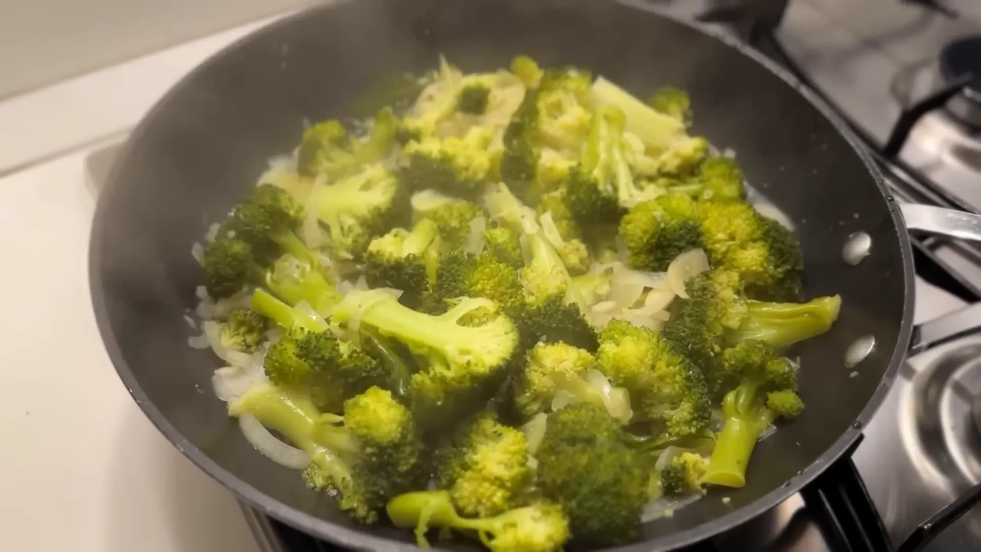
Prompt: need width of the broccoli floret @ <344, 447>
a: 36 mm b: 10 mm c: 20 mm
Response: a: 36 mm

Prompt: What width must the gripper clear to close on the sliced onion @ <272, 444>?
Response: 7 mm

Prompt: 33 mm wide hole, the broccoli stem @ <788, 320> pass or not
a: No b: Yes
Response: b: Yes

Prompt: Guess how far the broccoli floret @ <344, 447> is from the lens.
a: 87 mm b: 390 mm c: 184 mm
Response: b: 390 mm

Prompt: How long is the broccoli floret @ <344, 447> physically?
a: 66 mm b: 109 mm
Response: a: 66 mm

